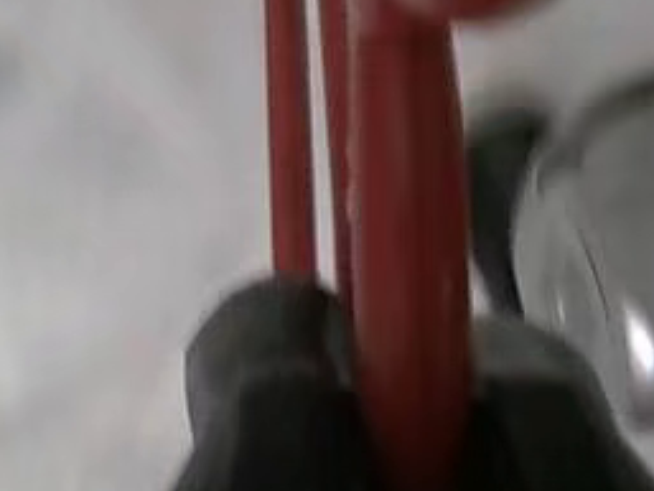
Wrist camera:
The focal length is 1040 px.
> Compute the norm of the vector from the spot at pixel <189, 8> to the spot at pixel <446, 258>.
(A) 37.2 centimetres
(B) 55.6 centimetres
B
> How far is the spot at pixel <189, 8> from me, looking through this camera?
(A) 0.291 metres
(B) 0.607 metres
B
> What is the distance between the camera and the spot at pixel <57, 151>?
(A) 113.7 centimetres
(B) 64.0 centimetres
B
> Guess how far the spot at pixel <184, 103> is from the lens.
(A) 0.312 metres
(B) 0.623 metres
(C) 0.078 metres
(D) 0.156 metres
B
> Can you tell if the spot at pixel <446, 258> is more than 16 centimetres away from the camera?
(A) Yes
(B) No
B
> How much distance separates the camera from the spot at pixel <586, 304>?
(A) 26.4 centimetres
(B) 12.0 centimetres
A
